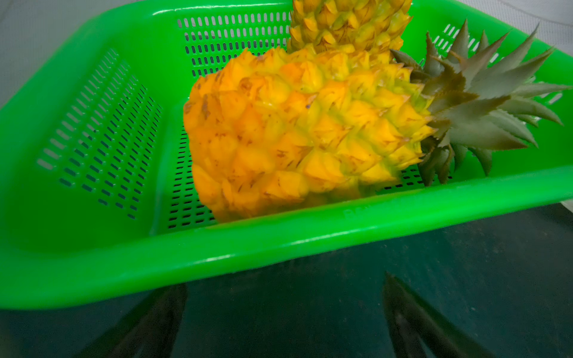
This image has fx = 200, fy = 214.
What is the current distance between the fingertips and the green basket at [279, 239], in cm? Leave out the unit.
3.4

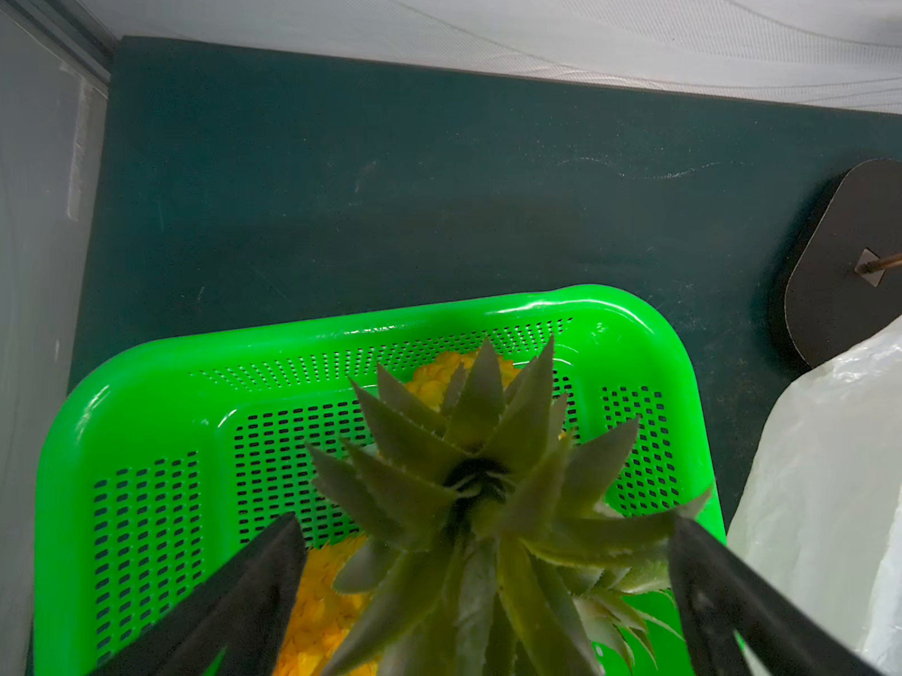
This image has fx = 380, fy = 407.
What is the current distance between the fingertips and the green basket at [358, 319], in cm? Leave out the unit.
15.9

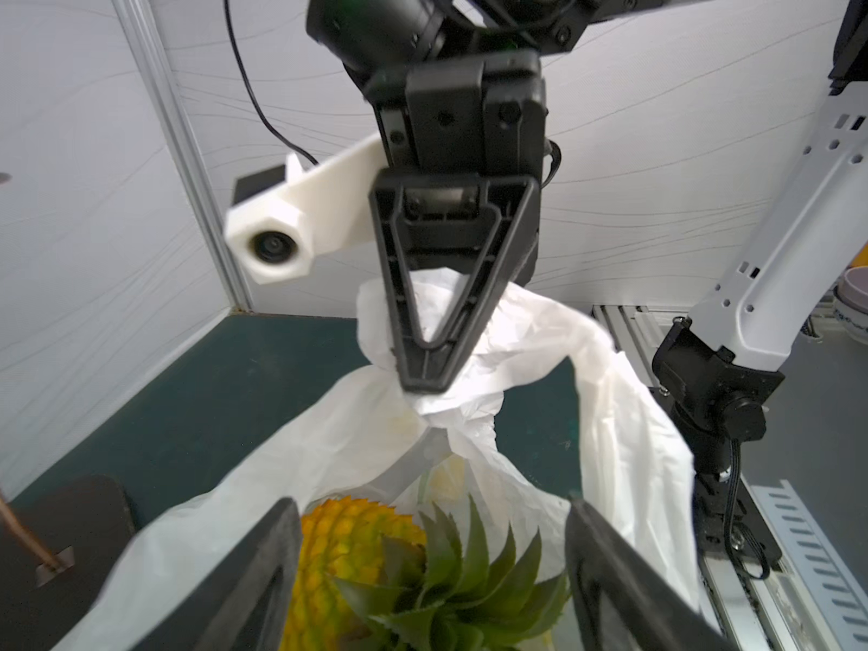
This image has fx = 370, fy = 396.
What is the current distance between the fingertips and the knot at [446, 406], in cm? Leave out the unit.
3.3

